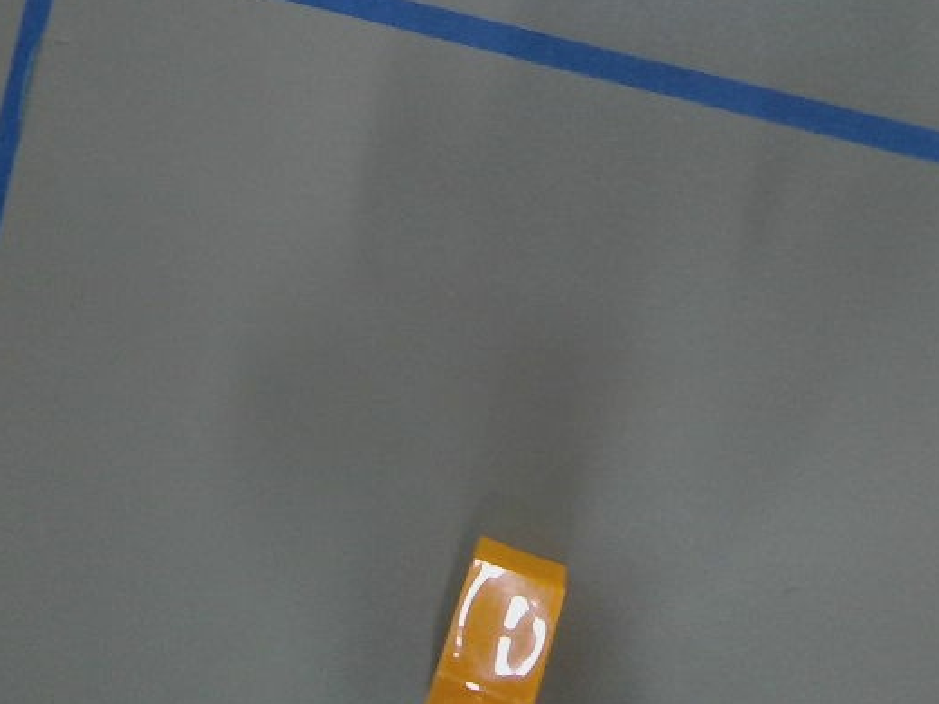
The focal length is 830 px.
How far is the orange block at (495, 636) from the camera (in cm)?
26.0
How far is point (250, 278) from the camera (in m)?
0.289
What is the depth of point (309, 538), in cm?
29.2
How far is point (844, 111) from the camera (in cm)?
26.7
